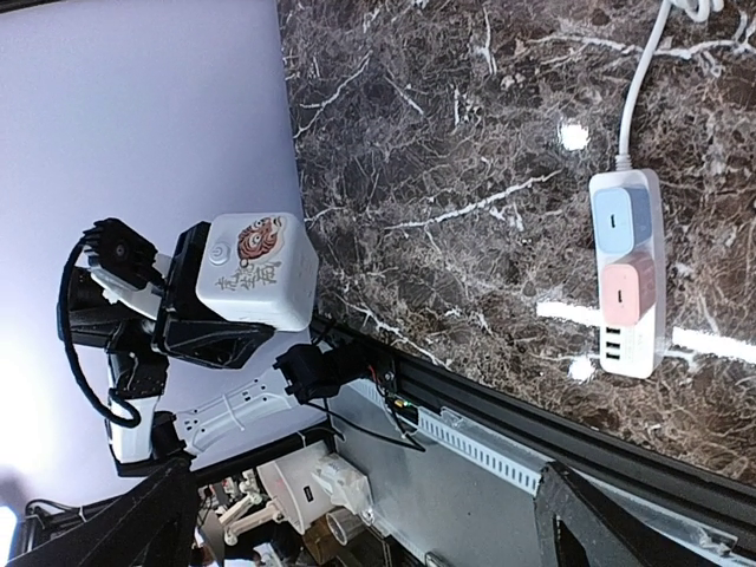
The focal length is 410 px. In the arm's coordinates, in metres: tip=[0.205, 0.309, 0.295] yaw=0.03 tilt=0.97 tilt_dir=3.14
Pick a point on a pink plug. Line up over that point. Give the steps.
Pink plug: at (629, 284)
Going straight down, the gripper lands at: (681, 264)
Error right in the image ≈ -0.019 m
Error up in the image ≈ -0.004 m
Image right, in the arm's axes = (cos(yaw), sin(yaw)) = (cos(0.03), sin(0.03)) = (1.000, 0.030)
Image up, in the arm's axes = (-sin(yaw), cos(yaw)) = (-0.030, 1.000)
Move = error right × image right + error up × image up = -0.019 × (1.000, 0.030) + (-0.004) × (-0.030, 1.000) = (-0.019, -0.005) m
Target = tip + move = (0.205, 0.309) + (-0.019, -0.005) = (0.186, 0.304) m
Distance to move = √((-0.019)² + (-0.005)²) = 0.01965 m
Lined up before moving (within 0.02 m)? 0.01965 < 0.02, so yes
